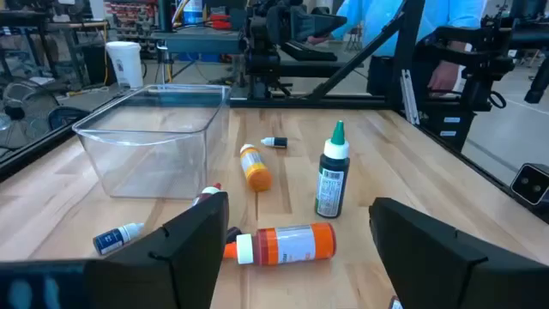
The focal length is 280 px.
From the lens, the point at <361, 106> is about 76.0 cm away.
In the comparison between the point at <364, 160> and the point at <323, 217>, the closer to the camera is the point at <323, 217>.
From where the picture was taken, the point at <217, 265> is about 9.2 cm away.
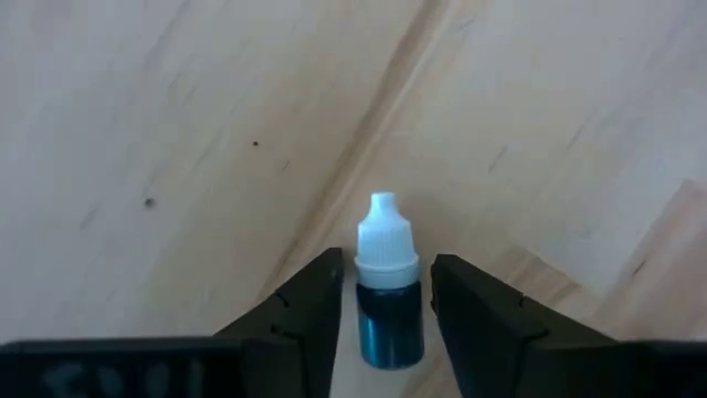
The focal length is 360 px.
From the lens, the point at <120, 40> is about 8.7 cm away.
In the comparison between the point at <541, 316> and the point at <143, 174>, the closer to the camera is the point at <541, 316>.
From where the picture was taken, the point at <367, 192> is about 10.0 cm away.
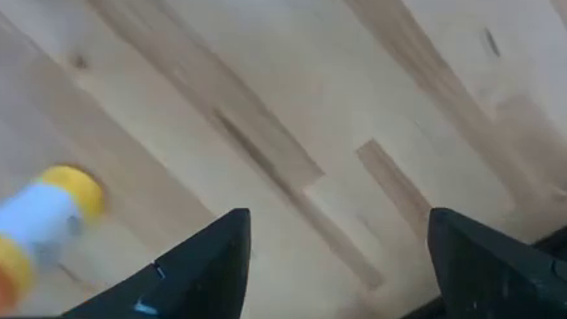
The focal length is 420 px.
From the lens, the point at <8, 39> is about 19.0 cm away.
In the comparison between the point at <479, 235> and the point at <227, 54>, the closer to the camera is the point at <479, 235>.
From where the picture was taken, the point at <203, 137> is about 19.4 cm away.
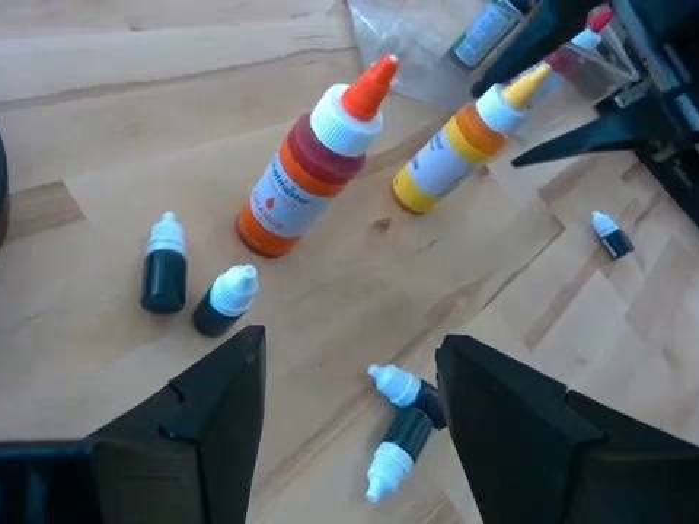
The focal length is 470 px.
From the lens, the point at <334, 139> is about 18.9 cm away.
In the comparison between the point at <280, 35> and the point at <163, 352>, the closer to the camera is the point at <163, 352>.
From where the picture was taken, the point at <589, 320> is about 38.8 cm away.
